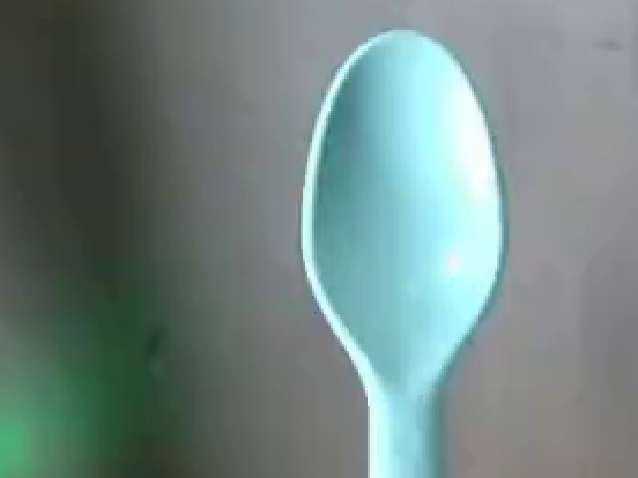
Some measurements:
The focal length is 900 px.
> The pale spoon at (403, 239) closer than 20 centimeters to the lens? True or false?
True.
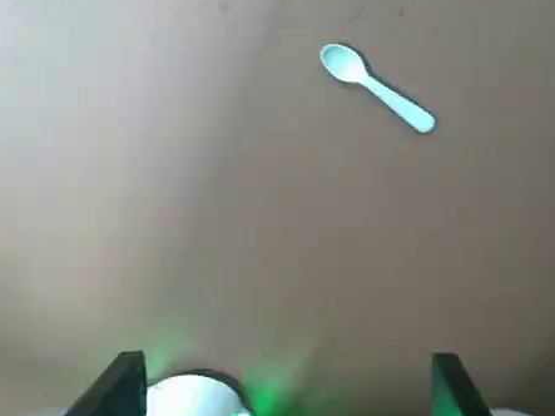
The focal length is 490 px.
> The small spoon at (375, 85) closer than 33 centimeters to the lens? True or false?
False.
